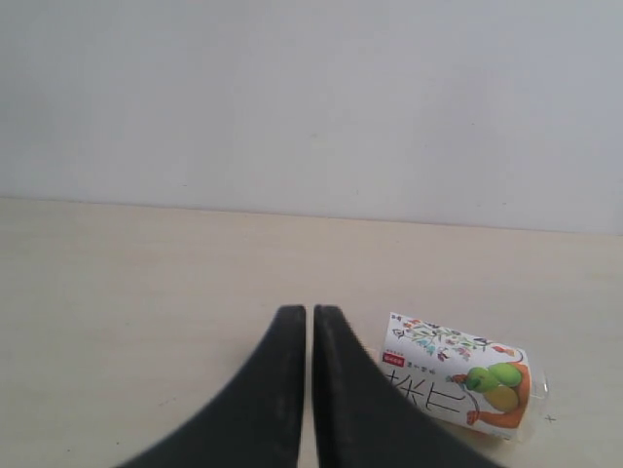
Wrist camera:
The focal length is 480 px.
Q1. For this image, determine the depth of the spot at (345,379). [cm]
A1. 8.2 cm or so.

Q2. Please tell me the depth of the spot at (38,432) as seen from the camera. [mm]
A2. 334 mm, roughly.

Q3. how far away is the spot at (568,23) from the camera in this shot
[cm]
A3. About 61.5 cm.

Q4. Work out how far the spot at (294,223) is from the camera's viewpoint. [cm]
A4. Approximately 69.0 cm.

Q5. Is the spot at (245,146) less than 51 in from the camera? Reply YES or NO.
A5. YES

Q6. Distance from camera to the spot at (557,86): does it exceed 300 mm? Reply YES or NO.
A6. YES

